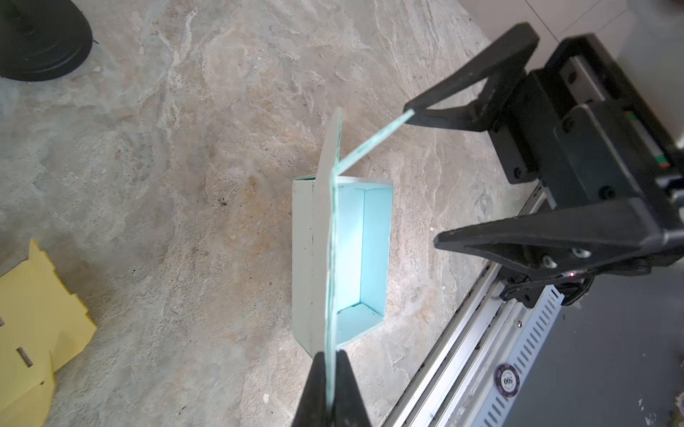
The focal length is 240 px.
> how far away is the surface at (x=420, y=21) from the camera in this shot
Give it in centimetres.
About 44.8 centimetres
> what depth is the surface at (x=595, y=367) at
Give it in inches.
About 15.4 inches
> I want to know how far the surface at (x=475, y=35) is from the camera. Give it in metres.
About 0.480 metres
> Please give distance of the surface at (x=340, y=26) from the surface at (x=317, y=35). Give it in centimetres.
About 4.7 centimetres
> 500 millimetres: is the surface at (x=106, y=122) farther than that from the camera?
No
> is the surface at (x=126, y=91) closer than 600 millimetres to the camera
Yes
